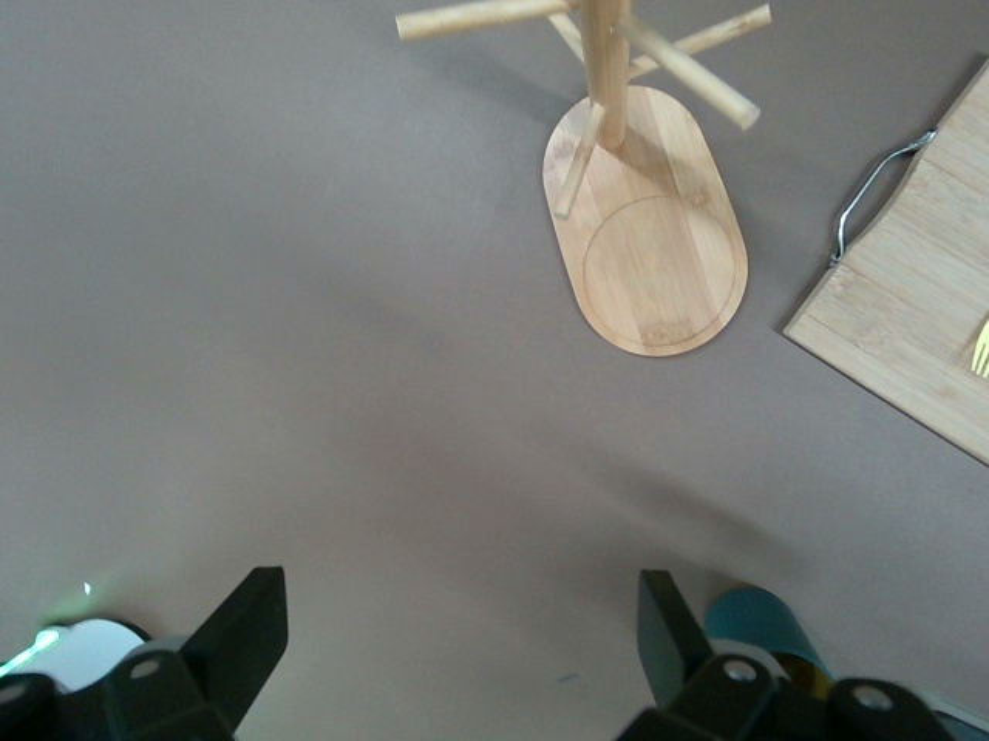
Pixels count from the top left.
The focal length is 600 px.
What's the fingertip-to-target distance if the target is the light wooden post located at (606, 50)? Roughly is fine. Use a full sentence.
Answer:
The straight-line distance between the gripper tips and the light wooden post located at (606, 50) is 10 in.
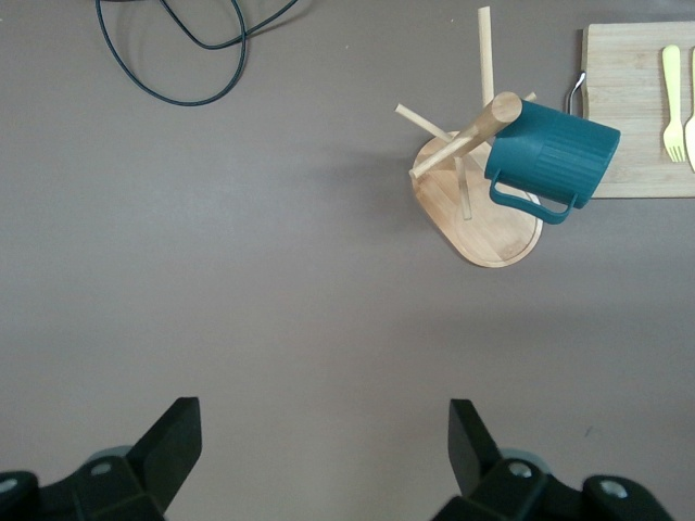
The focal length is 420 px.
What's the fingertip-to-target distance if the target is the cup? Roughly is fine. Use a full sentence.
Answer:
The straight-line distance between the gripper tips and the cup is 12 in.
